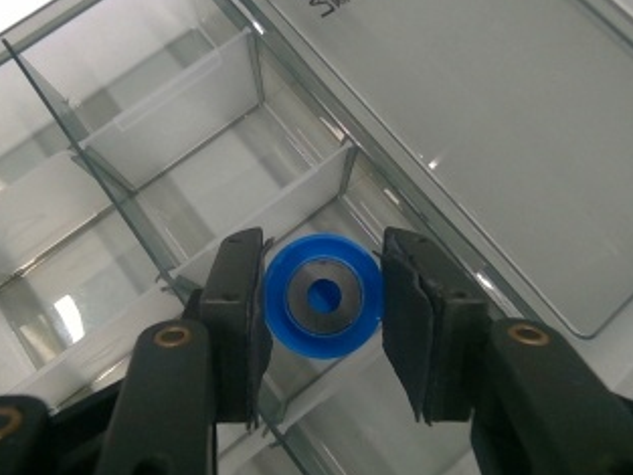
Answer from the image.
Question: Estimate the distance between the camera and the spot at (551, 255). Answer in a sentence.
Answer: The depth is 15.8cm.

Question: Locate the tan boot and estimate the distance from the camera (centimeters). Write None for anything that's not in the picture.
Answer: None

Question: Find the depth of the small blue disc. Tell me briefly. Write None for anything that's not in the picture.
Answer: Somewhere near 9.4cm.

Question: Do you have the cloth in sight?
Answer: No

